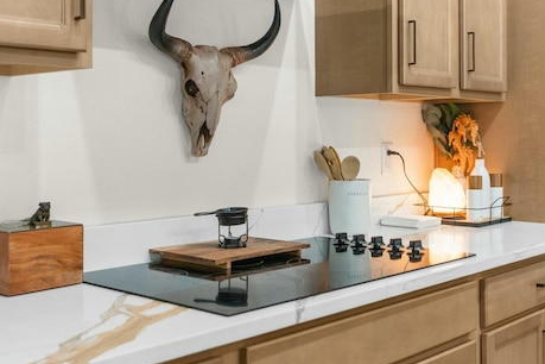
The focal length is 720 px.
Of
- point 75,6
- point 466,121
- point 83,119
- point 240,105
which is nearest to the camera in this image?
point 75,6

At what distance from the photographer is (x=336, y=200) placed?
244cm

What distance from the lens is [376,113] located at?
277 cm

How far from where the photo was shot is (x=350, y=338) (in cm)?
158

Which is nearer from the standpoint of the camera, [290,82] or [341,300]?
[341,300]

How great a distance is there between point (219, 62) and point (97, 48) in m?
0.38

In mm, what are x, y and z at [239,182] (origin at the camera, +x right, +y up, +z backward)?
(-104, -2, -2259)

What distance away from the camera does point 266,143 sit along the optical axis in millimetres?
2345

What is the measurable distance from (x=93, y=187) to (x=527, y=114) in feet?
5.79

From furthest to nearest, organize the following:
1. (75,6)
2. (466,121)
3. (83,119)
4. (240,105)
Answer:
(466,121), (240,105), (83,119), (75,6)

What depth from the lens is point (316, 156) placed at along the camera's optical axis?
8.18 ft

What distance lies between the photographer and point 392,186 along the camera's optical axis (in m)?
2.86

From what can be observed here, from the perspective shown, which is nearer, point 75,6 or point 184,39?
point 75,6

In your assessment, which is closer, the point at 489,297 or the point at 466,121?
the point at 489,297

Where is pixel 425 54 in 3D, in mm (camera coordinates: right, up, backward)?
(514, 428, -2407)

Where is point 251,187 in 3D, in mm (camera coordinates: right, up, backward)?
(-68, -17, -2295)

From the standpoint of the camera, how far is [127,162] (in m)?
1.96

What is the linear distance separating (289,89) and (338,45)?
0.23 m

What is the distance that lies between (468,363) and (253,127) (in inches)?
37.3

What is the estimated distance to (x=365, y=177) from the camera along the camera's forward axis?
8.96 ft

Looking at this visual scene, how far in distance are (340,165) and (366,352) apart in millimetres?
969

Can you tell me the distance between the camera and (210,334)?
1260 mm

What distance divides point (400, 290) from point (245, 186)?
742 mm
